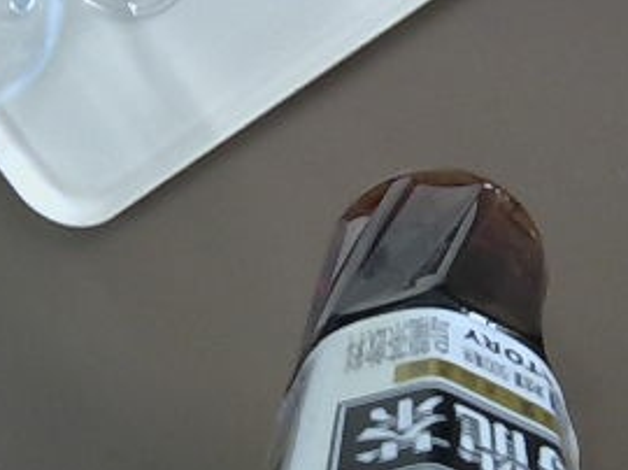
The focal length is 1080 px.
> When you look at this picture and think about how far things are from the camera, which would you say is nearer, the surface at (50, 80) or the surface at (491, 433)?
surface at (491, 433)
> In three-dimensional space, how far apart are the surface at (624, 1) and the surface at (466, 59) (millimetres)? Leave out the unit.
66
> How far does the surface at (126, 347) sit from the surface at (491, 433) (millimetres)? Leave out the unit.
394
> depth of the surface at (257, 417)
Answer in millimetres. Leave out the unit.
544
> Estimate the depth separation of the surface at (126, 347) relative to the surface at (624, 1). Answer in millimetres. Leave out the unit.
127
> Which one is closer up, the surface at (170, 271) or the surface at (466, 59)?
surface at (466, 59)
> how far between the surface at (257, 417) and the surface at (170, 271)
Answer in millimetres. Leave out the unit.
88
